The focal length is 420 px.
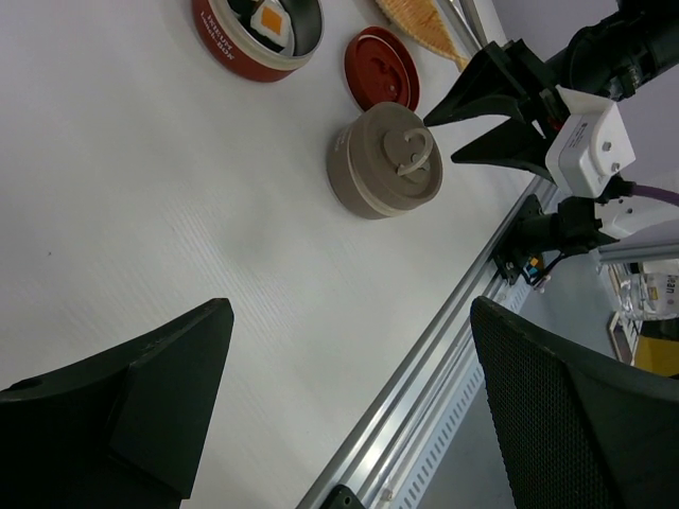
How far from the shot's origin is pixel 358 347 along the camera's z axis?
453mm

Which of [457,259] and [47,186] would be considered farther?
[457,259]

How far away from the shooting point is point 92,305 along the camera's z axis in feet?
0.96

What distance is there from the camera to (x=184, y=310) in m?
0.34

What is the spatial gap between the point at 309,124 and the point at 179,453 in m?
0.39

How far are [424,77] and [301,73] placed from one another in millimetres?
227

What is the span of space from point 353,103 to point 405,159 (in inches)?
4.44

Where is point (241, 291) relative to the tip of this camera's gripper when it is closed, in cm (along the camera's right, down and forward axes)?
(-9.3, 1.3, 22.1)

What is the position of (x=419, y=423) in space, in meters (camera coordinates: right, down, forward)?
(0.091, 0.205, 0.502)

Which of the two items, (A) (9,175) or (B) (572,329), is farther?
(B) (572,329)

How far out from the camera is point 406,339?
50.6 centimetres

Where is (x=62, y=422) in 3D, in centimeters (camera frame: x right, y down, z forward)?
(-4.4, 2.6, 6.4)

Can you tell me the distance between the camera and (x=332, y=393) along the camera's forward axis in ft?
1.39

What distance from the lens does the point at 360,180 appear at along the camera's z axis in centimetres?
42.0

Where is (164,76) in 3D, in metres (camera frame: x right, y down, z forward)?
(-0.152, -0.150, 0.347)

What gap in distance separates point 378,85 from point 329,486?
457 mm

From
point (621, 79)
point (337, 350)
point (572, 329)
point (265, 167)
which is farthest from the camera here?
point (572, 329)

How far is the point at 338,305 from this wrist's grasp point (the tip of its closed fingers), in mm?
296

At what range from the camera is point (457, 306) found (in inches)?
22.88

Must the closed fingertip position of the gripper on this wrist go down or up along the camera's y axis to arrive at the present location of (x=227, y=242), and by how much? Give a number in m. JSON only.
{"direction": "up", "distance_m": 0.031}

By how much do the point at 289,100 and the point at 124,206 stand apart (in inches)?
7.93

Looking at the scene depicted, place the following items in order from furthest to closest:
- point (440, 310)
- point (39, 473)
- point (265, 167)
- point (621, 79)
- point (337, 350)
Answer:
1. point (440, 310)
2. point (337, 350)
3. point (265, 167)
4. point (621, 79)
5. point (39, 473)

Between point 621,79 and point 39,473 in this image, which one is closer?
point 39,473

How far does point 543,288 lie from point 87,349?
28.08 inches

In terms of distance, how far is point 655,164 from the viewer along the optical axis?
0.81 meters

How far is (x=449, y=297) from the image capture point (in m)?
0.57

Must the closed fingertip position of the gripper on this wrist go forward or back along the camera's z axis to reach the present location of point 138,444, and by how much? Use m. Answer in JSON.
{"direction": "back", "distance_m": 0.063}
